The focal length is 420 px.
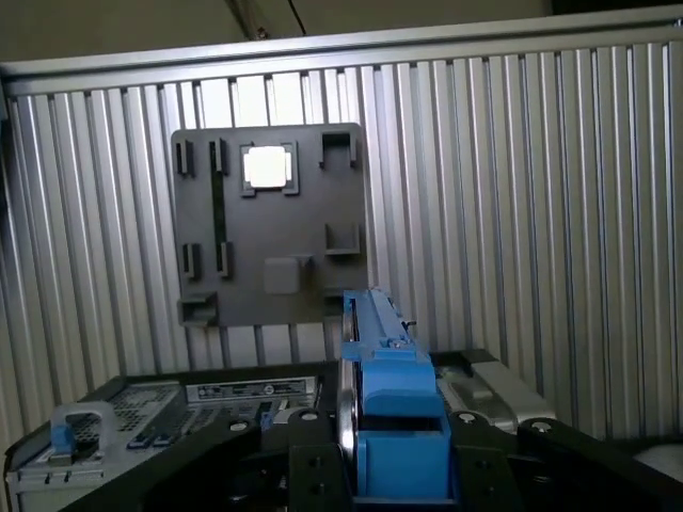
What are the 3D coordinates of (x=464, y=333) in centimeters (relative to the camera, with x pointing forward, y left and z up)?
(47.2, -13.9, -8.0)

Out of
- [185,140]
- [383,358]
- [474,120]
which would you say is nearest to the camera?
[383,358]

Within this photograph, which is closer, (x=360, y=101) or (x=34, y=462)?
(x=34, y=462)

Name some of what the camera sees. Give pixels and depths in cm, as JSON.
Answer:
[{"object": "ribbed metal table", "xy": [534, 213], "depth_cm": 46.7}, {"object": "grey fixture tray", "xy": [268, 228], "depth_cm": 45.7}]

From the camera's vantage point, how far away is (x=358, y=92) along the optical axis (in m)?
0.46

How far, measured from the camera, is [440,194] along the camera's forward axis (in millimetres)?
467

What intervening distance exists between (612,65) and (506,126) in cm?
13.6

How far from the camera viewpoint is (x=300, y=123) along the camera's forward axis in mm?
458

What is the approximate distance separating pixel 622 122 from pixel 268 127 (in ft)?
1.28

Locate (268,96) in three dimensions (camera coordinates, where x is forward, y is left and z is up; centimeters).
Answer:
(45.8, 7.9, 18.0)

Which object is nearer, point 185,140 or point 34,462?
point 34,462

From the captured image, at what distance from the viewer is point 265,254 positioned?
45.9cm

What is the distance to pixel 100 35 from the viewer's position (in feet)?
3.37

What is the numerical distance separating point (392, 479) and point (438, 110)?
431 millimetres

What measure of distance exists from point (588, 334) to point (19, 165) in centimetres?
66.0

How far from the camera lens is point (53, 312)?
1.524ft

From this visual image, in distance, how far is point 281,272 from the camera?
325 mm

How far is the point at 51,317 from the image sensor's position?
0.47 metres
